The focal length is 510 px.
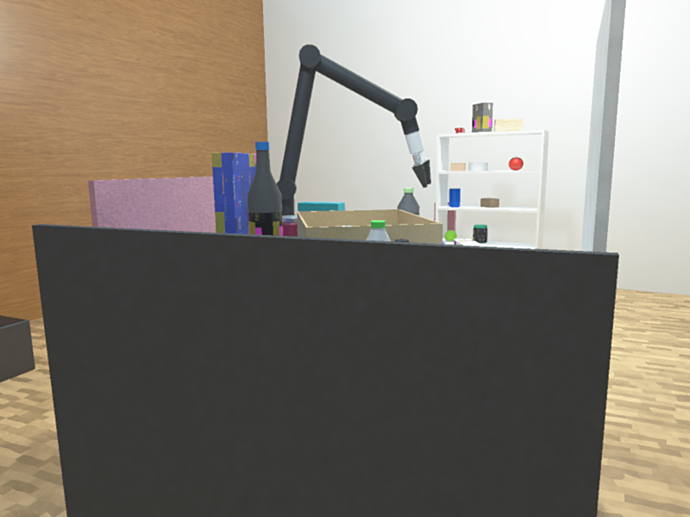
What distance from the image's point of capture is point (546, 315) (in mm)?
672

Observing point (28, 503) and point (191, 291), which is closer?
point (191, 291)

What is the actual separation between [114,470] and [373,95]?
1.199 m

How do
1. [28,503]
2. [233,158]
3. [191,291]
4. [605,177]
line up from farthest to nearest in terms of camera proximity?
[28,503] > [233,158] > [191,291] > [605,177]

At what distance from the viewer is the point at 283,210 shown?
159.0 cm

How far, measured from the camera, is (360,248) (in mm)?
763

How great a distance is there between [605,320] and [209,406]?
0.680 m

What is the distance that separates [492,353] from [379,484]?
0.298 metres

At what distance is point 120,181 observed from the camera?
4.371ft

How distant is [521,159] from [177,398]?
2.342 m

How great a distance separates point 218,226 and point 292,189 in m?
0.365

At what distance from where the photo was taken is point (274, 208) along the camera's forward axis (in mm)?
1106

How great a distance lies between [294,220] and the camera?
1482 mm

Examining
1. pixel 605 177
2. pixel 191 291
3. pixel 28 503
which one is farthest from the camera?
pixel 28 503

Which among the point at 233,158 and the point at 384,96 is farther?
the point at 384,96

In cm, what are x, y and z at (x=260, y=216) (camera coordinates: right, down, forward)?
(-18.2, -9.0, 109.8)

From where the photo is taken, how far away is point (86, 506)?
1134 millimetres

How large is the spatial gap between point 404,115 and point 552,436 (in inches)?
42.82

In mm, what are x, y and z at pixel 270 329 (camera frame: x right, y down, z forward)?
(-125, 120, 854)

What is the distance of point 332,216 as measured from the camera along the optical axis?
1476mm

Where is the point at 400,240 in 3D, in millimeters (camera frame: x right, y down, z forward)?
(117, -37, 1070)

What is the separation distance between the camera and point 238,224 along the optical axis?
4.165 ft

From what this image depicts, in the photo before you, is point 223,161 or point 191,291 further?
point 223,161
